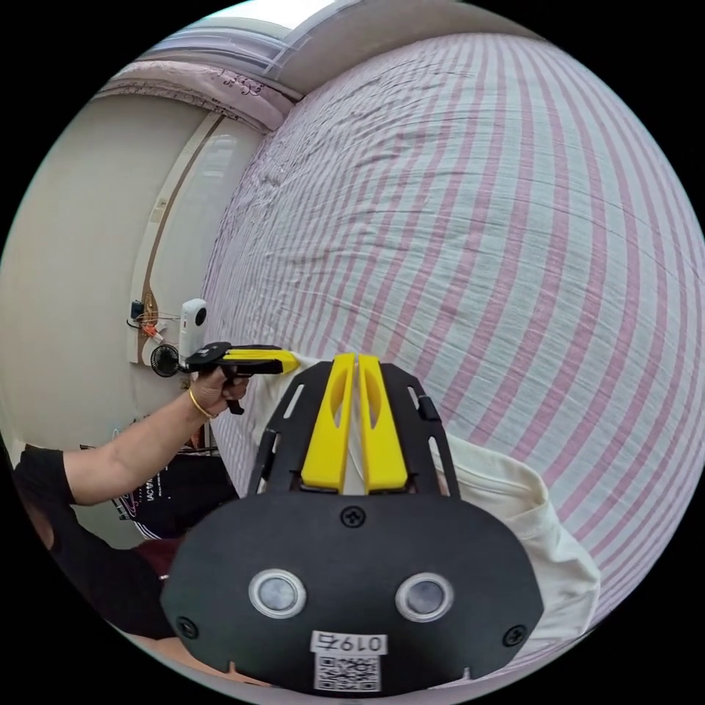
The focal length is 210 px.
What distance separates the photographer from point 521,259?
122 mm

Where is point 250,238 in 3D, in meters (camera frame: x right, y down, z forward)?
(-0.382, -0.435, 0.621)

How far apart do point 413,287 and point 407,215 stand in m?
0.093

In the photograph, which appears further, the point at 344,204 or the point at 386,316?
the point at 344,204

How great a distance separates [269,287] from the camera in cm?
45.4

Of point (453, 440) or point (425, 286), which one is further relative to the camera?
point (425, 286)

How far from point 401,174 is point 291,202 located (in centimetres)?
34.3

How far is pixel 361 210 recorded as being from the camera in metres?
0.250

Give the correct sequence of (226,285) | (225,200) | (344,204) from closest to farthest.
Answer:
(344,204) → (226,285) → (225,200)

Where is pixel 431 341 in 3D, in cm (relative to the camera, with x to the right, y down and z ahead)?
(6.9, -1.5, 17.8)

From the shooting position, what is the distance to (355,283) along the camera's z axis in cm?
24.9

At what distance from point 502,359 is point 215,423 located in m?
1.046

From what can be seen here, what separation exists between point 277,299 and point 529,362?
0.442 metres

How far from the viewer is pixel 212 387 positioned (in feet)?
0.932

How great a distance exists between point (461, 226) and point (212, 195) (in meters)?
1.783

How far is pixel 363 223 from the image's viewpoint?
24.5 centimetres

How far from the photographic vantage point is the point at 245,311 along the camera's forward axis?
56.3 centimetres

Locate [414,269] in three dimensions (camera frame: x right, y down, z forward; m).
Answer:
(0.060, -0.089, 0.191)

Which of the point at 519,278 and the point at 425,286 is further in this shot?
the point at 425,286

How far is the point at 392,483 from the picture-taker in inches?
2.31

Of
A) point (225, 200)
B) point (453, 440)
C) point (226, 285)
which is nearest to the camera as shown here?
point (453, 440)

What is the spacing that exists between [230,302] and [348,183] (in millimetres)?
641

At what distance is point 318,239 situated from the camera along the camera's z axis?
32.3cm
